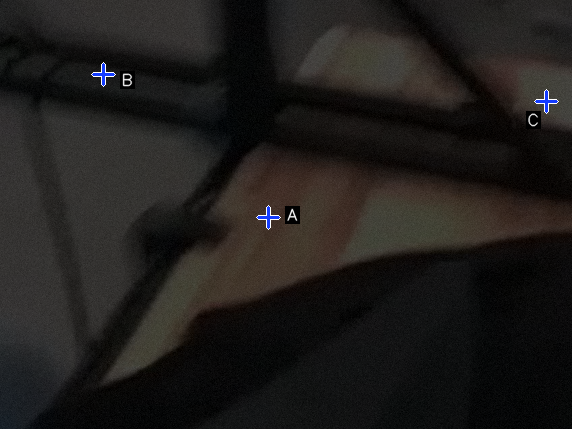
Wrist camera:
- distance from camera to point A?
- 62.5 cm
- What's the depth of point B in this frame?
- 72.7 cm
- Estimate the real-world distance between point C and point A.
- 25.8 cm
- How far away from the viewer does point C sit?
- 70.8 cm
